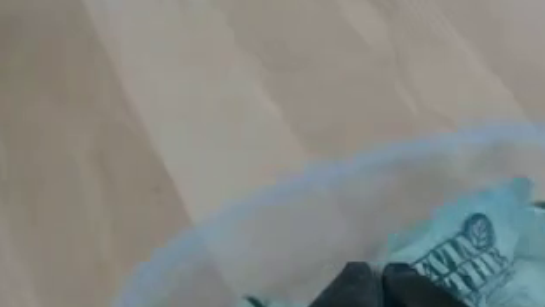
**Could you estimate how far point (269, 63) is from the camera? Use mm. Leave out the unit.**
216

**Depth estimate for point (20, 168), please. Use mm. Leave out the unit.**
178

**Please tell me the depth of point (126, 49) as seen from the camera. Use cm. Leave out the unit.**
20.8

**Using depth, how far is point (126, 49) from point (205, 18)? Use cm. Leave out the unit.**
3.3

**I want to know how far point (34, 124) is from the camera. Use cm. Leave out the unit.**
18.7

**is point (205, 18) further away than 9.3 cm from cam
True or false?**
True.

